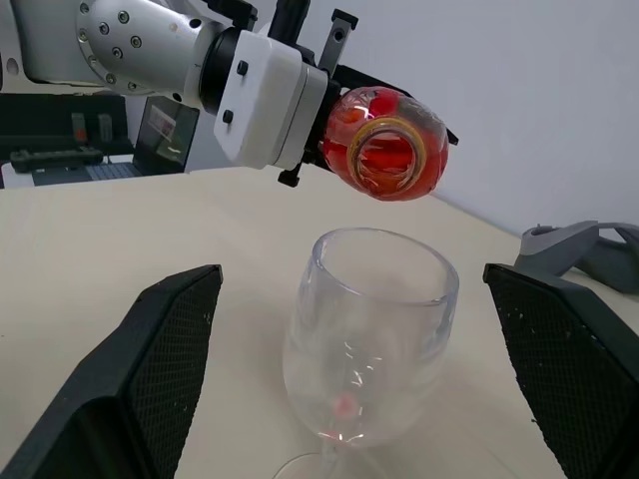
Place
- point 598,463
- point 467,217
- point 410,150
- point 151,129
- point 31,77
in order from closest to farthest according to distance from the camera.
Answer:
point 598,463 → point 410,150 → point 31,77 → point 467,217 → point 151,129

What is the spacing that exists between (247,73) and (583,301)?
0.449 ft

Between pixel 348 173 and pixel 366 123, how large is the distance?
0.85 inches

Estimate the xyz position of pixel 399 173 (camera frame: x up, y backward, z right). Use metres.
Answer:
(0.026, -0.158, 0.034)

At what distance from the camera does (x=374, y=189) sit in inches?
6.46

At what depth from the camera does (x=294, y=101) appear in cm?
15.5

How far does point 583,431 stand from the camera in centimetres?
6.7

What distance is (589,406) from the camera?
6.5 cm

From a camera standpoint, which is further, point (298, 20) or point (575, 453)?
point (298, 20)

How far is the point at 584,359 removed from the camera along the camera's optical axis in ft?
0.218

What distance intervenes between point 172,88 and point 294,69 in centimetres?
9.4

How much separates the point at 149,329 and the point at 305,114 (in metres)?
0.121

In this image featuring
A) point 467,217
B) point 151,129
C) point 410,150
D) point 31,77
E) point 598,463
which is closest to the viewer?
point 598,463

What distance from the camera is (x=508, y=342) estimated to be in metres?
0.093

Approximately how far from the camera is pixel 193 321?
0.081m

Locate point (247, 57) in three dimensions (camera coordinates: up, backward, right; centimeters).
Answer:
(7.2, -15.6, -2.7)

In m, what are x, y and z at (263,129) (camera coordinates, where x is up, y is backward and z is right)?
(0.043, -0.156, -0.021)

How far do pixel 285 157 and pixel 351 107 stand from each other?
3.5cm

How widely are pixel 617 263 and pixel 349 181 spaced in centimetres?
50.2

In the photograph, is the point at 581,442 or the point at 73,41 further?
the point at 73,41

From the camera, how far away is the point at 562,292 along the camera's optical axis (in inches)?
2.93

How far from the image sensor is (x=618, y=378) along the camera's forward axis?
0.059 metres

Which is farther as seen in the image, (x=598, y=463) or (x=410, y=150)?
(x=410, y=150)
